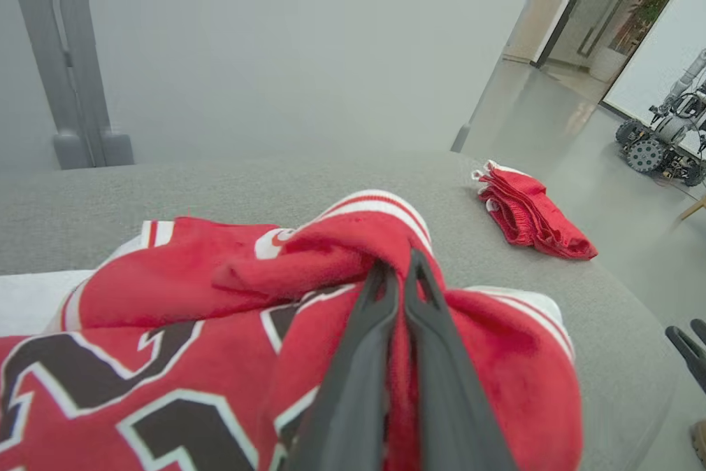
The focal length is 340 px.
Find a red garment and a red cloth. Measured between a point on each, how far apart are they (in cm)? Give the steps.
Red garment: pixel (219, 347), depth ≈ 11.7 cm
Red cloth: pixel (530, 219), depth ≈ 44.1 cm
Difference across the image ≈ 25.1 cm
Depth difference = 44.1 - 11.7 = 32.4 cm
Total distance = sqrt(difference across the image^2 + depth difference^2) = sqrt(25.1^2 + 32.4^2) = 41.0 cm
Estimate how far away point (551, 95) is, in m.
3.280
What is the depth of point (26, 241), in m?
0.245
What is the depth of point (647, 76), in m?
3.061
